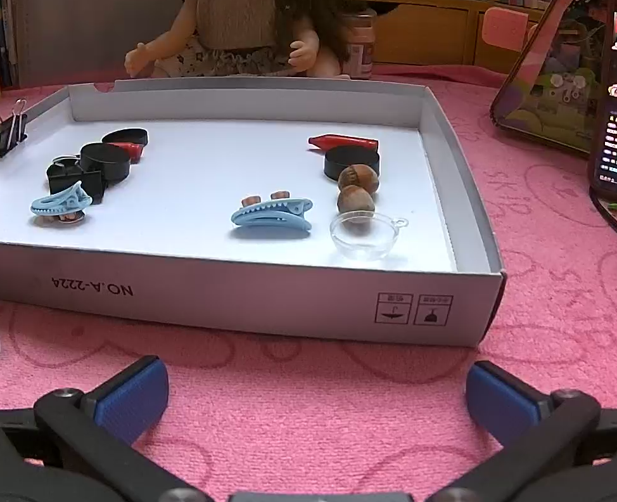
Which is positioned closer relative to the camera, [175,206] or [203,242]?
[203,242]

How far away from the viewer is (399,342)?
0.171 meters

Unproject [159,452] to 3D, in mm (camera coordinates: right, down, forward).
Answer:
(-47, 64, 135)

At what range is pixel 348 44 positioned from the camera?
0.421 meters

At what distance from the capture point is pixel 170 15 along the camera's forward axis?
1.533 ft

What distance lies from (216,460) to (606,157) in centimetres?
28.7

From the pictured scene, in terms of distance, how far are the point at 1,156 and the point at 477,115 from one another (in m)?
0.384

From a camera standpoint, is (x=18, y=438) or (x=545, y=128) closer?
(x=18, y=438)

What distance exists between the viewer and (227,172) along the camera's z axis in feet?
0.930

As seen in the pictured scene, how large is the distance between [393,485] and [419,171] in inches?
7.99

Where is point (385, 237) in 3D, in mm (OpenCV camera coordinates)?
(37, -7, 229)

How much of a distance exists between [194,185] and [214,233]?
54mm

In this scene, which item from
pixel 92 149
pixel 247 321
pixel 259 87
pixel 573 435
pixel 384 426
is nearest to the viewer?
pixel 573 435

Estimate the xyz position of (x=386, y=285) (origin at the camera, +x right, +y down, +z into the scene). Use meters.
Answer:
(0.026, 0.011, 0.155)

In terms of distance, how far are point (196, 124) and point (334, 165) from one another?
13.4cm

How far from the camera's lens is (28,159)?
11.86 inches

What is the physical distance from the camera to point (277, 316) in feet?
0.555

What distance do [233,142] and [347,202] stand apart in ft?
0.400

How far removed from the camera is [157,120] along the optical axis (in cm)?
35.6

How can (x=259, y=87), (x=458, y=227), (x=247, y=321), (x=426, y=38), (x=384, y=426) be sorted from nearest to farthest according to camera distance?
(x=384, y=426) < (x=247, y=321) < (x=458, y=227) < (x=259, y=87) < (x=426, y=38)

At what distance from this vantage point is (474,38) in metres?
0.466

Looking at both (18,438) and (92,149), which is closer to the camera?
(18,438)

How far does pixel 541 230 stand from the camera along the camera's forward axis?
0.783 ft
